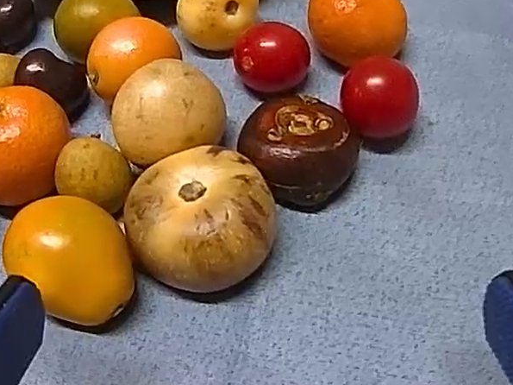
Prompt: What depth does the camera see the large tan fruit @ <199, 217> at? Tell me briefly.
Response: About 14 cm from the camera.

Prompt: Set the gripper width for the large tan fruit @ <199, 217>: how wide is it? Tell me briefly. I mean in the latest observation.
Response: My estimate is 4 cm.

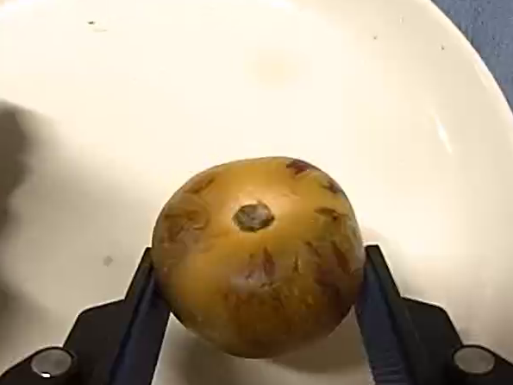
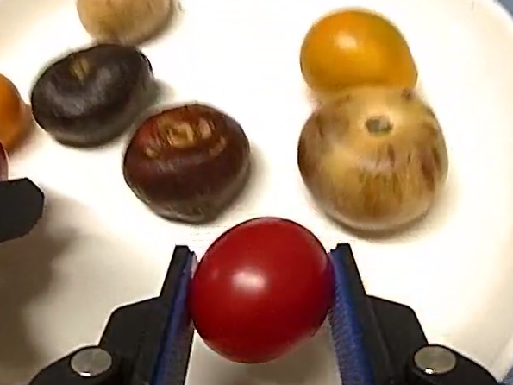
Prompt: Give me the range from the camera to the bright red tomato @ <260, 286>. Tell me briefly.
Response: 10 cm from the camera.

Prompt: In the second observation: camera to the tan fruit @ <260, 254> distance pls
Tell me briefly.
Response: Close to 10 cm.

